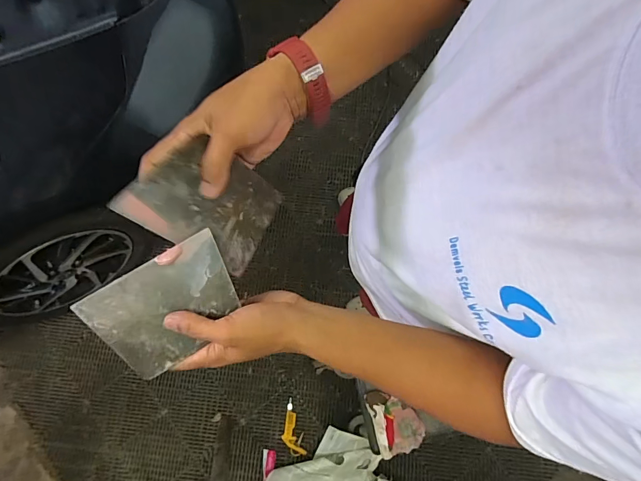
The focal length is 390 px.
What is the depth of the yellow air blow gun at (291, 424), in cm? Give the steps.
Opposite edges: (288, 398), (306, 455)
Physical size ≈ 21.2 cm
Apparent size = √((306 − 288)² + (455 − 398)²) = 60 px
Distance = focal length × physical size / apparent size = 390 × 21.2 / 60 = 137.8 cm
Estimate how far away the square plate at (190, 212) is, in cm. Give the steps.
Opposite edges: (121, 190), (251, 261)
Physical size ≈ 14.2 cm
Apparent size = √((251 − 121)² + (261 − 190)²) = 148 px
Distance = focal length × physical size / apparent size = 390 × 14.2 / 148 = 37.4 cm
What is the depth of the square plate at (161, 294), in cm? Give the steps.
Opposite edges: (80, 319), (215, 242)
Physical size ≈ 15.1 cm
Apparent size = √((215 − 80)² + (319 − 242)²) = 155 px
Distance = focal length × physical size / apparent size = 390 × 15.1 / 155 = 38.0 cm
